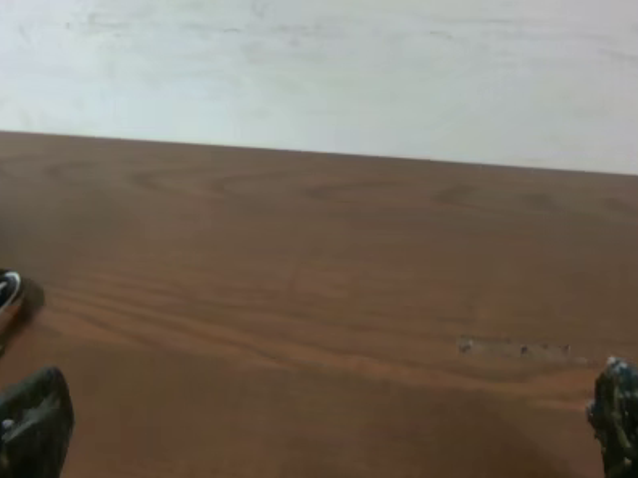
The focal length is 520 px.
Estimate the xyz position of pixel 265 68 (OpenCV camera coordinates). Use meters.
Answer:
(-0.060, -0.190, 0.578)

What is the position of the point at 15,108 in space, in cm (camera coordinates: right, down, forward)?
(-39.9, -17.2, 68.3)

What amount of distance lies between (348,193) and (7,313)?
31.2cm

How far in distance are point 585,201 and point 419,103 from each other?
0.637 ft

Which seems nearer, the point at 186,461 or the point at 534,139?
the point at 186,461

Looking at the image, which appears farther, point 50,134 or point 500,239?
point 50,134

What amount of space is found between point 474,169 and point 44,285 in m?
0.431

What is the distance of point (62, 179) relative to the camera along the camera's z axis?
57.0 cm

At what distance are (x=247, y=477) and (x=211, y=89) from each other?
18.00 inches

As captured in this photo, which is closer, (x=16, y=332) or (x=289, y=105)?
(x=16, y=332)

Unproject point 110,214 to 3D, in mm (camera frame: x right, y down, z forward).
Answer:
(-200, -24, 502)

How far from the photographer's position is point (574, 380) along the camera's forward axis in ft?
1.037

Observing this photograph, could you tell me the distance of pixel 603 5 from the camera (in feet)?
1.544

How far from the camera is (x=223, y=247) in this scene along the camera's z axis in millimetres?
450

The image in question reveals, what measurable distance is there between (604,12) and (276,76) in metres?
0.330

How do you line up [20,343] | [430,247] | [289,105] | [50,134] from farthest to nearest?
[50,134] → [289,105] → [430,247] → [20,343]

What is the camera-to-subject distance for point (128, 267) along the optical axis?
428mm

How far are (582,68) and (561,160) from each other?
0.098 m

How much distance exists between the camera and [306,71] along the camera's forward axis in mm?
568

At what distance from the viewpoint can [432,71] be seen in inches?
21.15

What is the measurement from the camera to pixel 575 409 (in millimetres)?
298

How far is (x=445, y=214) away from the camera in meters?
0.487

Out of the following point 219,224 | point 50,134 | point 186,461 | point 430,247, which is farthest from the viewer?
point 50,134
